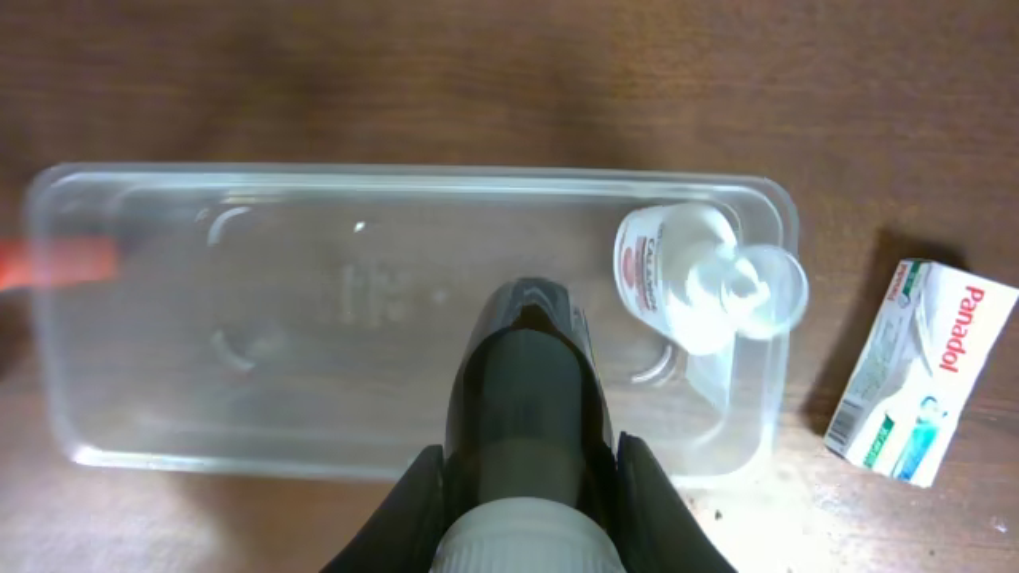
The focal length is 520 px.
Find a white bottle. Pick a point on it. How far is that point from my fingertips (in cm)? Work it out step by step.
Where the fingertips would meet: at (503, 474), depth: about 9.5 cm
White bottle: at (712, 288), depth: about 19.1 cm
Forward = object depth - fingertip depth = 19.1 - 9.5 = 9.6 cm
Right of the fingertips: about 7.7 cm
Down from the fingertips: about -3.3 cm
Straight-line distance = sqrt(forward^2 + right^2 + down^2) = sqrt(9.6^2 + 7.7^2 + (-3.3)^2) = 12.7 cm
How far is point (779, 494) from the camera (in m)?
0.33
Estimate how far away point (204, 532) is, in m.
0.35
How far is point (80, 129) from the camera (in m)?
0.31
